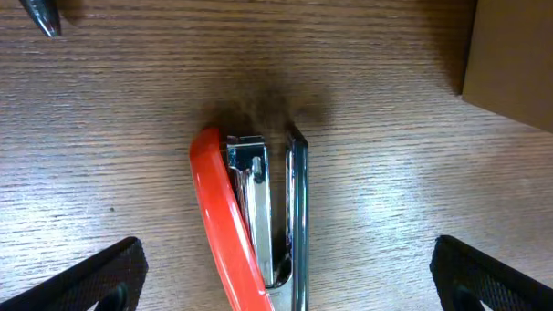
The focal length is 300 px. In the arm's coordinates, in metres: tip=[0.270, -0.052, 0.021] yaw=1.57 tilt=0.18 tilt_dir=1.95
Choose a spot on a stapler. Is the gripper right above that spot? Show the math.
Stapler: pixel (246, 229)
Going straight down, the gripper lands at: (279, 206)
Gap right in the picture ~ -0.013 m
Gap up in the picture ~ -0.004 m
Picture right, in the arm's axes = (cos(yaw), sin(yaw)) = (cos(1.57), sin(1.57)) = (0.001, 1.000)
Picture up, in the arm's axes = (-sin(yaw), cos(yaw)) = (-1.000, 0.001)
Move = gap right * picture right + gap up * picture up = -0.013 * (0.001, 1.000) + (-0.004) * (-1.000, 0.001) = (0.004, -0.013) m
New position = tip + move = (0.270, -0.052) + (0.004, -0.013) = (0.274, -0.065) m
Length of the move = sqrt(0.004**2 + (-0.013)**2) = 0.014 m
Lined up (within 0.02 m)? 0.014 < 0.02, so yes
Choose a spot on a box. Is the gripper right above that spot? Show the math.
Box: pixel (529, 56)
Going straight down, the gripper lands at: (279, 206)
Gap right in the picture ~ 0.079 m
Gap up in the picture ~ 0.060 m
Picture right, in the arm's axes = (cos(yaw), sin(yaw)) = (cos(1.57), sin(1.57)) = (0.001, 1.000)
Picture up, in the arm's axes = (-sin(yaw), cos(yaw)) = (-1.000, 0.001)
Move = gap right * picture right + gap up * picture up = 0.079 * (0.001, 1.000) + 0.060 * (-1.000, 0.001) = (-0.060, 0.079) m
New position = tip + move = (0.270, -0.052) + (-0.060, 0.079) = (0.210, 0.027) m
Length of the move = sqrt((-0.060)**2 + 0.079**2) = 0.099 m
Lined up (within 0.02 m)? 0.099 >= 0.02, so no
